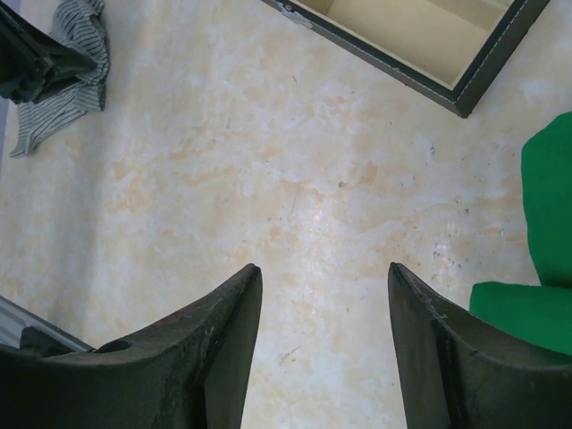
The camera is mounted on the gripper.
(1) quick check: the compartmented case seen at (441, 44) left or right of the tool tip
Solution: right
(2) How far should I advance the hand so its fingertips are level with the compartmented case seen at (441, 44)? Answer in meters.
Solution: approximately 0.225 meters
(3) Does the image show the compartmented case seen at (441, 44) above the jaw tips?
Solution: yes
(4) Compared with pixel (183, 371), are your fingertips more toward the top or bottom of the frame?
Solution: top
